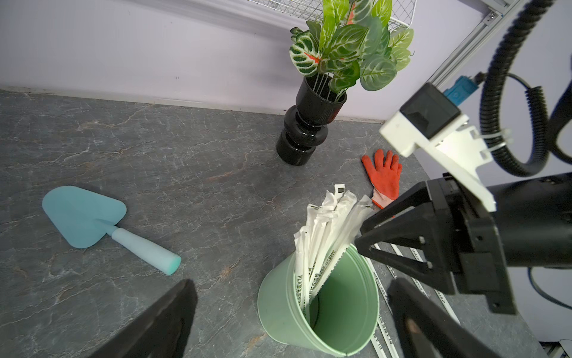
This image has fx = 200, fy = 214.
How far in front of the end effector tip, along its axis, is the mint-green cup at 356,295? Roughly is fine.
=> roughly 3 in
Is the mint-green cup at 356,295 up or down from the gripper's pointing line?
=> down
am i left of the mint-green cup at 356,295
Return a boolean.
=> true
